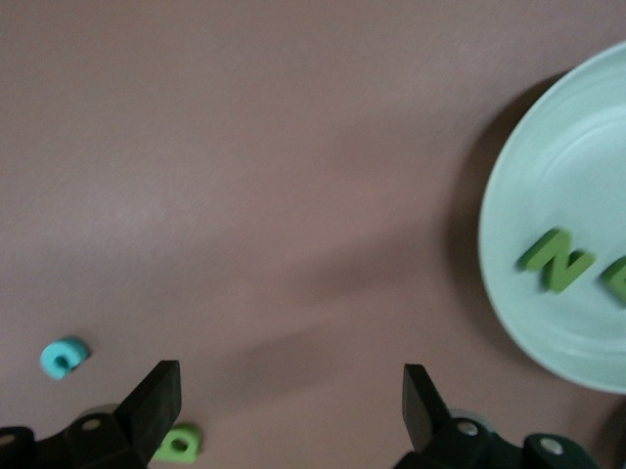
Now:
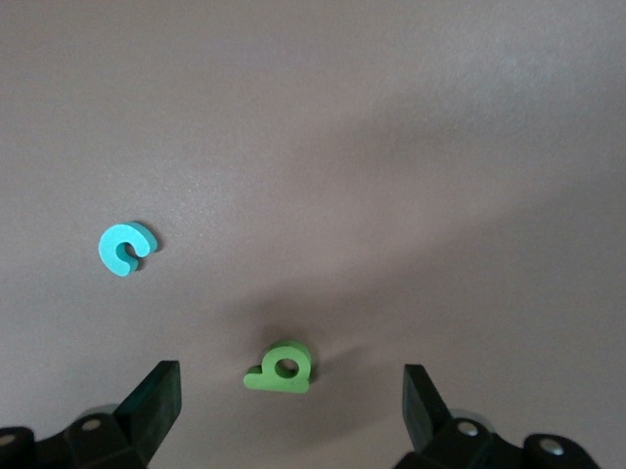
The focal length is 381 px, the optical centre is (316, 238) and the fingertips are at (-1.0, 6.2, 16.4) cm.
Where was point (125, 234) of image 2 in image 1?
[60, 349]
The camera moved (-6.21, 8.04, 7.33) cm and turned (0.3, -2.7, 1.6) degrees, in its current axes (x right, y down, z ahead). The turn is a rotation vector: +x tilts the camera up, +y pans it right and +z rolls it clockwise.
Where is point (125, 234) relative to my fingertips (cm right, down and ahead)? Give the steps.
Match in image 1: (60, 349)
Lens distortion: small
Without the rotation = (60, 349) rotated by (-0.3, 2.7, -1.6) degrees = (88, 355)
Parallax in y = 355 - 234 = 121 px
Pixels from centre = 355 - 238 = 117 px
Depth = (focal length * move down - pixels from centre * move ahead) / parallax = (381 * 8.04 - 117 * 7.33) / 121 = (3063.24 - 857.61) / 121 = 2205.63 / 121 = 18.2 cm
Right of the camera = (x - centre x) * depth / focal length = (125 - 316) * 18.2 / 381 = -9.1 cm
Down from the camera = (y - centre y) * depth / focal length = (234 - 238) * 18.2 / 381 = -0.2 cm
From the fingertips = (right, down, depth) - fingertips = (-9.1, -0.2, 18.2) - (-1.0, 6.2, 16.4) = (-8.1, -6.4, 1.8) cm
Between the fingers? no
